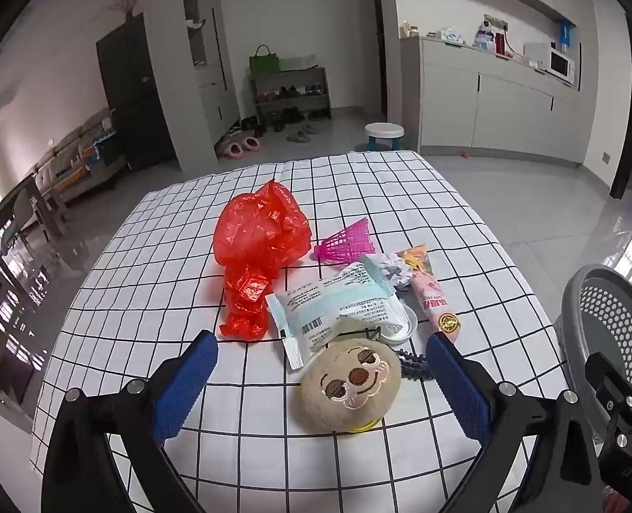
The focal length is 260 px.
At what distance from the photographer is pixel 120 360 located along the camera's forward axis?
0.23 metres

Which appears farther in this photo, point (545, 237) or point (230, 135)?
point (230, 135)

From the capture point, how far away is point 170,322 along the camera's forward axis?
26.3 cm

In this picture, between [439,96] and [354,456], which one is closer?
[354,456]

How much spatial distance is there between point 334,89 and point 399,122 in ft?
4.07

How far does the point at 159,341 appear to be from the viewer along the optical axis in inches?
9.62

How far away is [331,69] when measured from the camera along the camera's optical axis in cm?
230.5

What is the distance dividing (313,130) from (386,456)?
2347 mm

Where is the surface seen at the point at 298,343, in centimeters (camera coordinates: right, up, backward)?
(-1.5, -7.3, -21.0)

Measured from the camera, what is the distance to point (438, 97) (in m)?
1.25

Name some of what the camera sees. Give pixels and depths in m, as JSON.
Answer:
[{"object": "plush toy", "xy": [349, 382], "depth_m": 0.156}]

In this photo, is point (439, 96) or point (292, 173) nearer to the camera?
point (292, 173)

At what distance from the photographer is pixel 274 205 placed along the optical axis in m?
0.23

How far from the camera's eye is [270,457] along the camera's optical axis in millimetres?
155

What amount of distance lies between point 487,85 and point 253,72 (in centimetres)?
213.6

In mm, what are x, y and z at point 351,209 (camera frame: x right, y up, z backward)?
(54, 70, -384)

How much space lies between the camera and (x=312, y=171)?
19.59 inches

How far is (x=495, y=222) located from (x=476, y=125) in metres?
0.85
